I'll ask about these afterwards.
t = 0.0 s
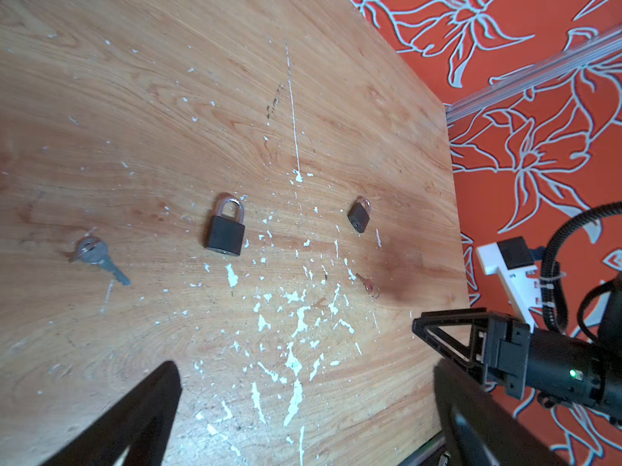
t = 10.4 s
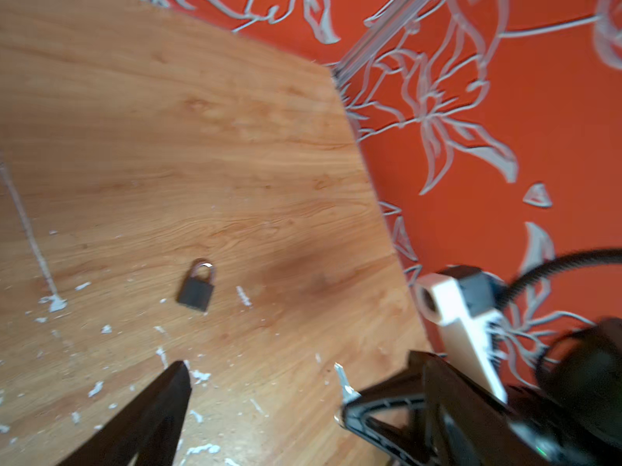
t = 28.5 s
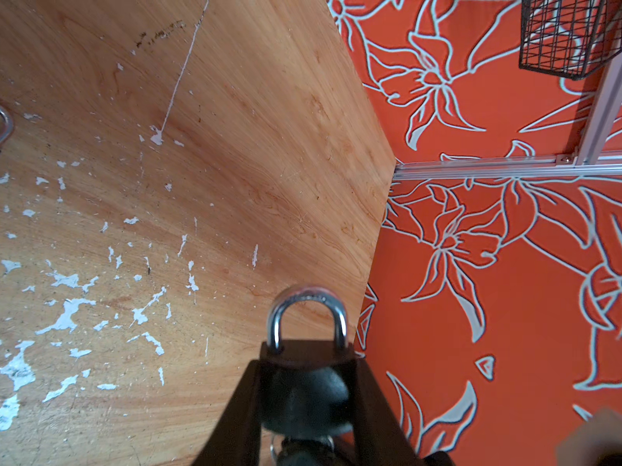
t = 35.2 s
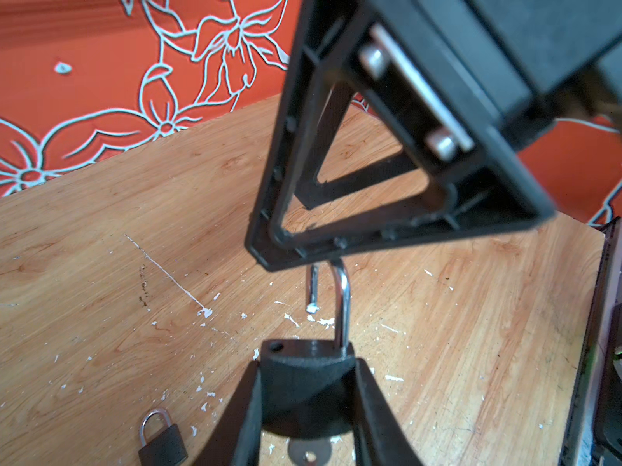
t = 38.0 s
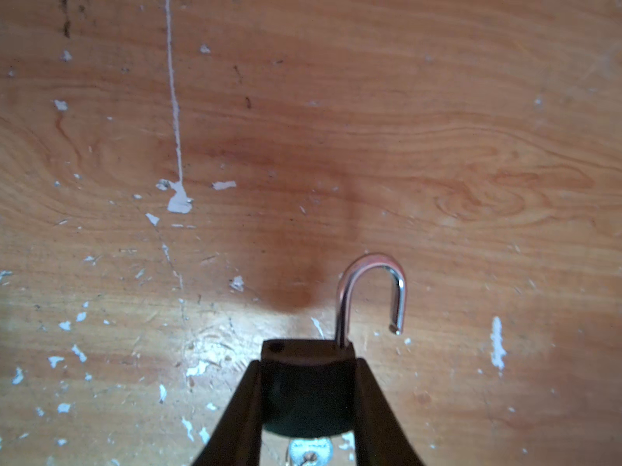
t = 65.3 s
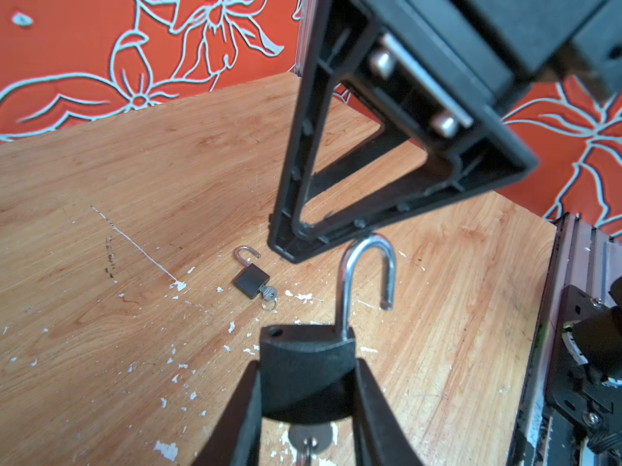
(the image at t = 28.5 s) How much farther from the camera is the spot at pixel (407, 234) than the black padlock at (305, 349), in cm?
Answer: 65.6 centimeters
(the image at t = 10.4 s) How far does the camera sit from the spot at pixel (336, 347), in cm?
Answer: 41.0 centimeters
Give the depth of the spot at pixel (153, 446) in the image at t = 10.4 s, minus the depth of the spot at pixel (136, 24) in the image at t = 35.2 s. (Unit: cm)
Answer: -33.7 centimeters
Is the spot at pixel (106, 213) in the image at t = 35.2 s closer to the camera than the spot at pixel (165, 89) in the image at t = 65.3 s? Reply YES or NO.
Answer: YES
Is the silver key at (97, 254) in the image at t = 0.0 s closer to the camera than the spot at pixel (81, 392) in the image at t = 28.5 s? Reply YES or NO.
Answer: YES
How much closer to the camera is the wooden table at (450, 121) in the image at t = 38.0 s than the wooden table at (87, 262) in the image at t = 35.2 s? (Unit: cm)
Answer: 21.7 centimeters
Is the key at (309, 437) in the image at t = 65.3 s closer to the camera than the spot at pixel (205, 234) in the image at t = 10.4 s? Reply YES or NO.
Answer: YES
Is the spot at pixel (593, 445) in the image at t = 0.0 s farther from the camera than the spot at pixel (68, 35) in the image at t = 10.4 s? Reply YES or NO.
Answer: YES
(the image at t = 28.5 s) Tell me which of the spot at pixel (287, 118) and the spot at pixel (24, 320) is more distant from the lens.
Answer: the spot at pixel (287, 118)
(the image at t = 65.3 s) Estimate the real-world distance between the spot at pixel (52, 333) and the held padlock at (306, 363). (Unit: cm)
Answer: 30.0 centimeters
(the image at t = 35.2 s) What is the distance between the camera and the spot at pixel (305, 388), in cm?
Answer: 8.4 centimeters
